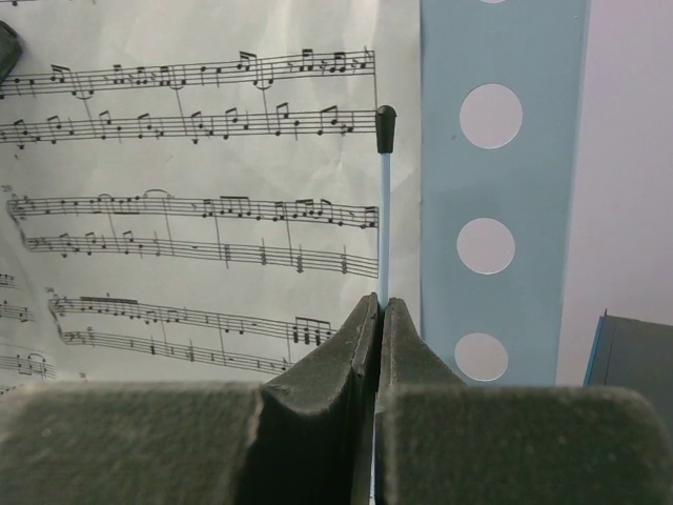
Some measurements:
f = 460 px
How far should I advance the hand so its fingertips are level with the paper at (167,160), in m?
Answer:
0.060m
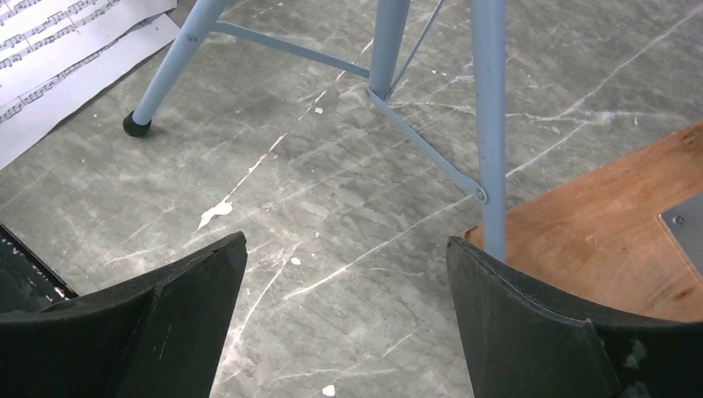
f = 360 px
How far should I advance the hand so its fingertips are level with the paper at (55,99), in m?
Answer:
0.203m
